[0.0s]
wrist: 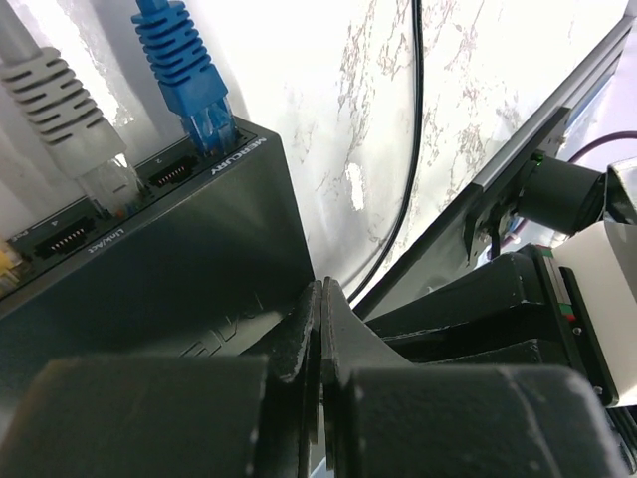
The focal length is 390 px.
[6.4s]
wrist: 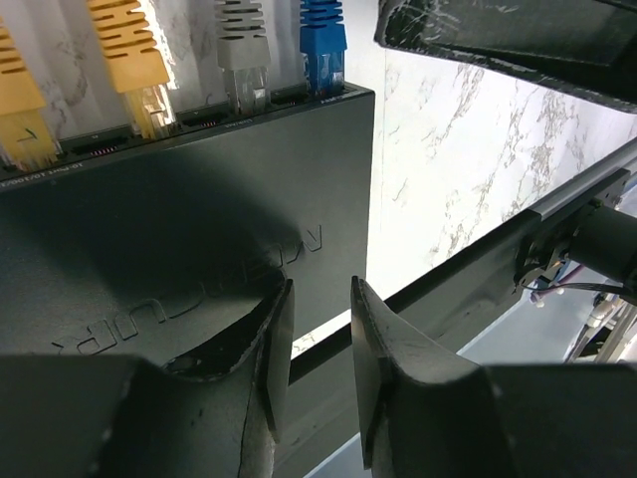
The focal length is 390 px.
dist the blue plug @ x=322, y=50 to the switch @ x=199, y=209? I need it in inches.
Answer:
2.5
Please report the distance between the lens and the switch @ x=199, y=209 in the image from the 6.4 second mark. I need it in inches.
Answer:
4.5
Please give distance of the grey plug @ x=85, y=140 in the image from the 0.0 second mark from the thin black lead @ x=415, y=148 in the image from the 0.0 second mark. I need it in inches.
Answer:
6.8
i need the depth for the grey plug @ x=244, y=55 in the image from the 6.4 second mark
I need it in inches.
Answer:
4.3
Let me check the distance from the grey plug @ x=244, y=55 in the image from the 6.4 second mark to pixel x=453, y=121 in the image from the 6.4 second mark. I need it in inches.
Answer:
5.4
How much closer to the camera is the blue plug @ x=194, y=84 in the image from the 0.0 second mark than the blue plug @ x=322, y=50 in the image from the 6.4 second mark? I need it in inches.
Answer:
1.3
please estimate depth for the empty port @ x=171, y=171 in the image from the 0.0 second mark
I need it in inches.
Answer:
3.9
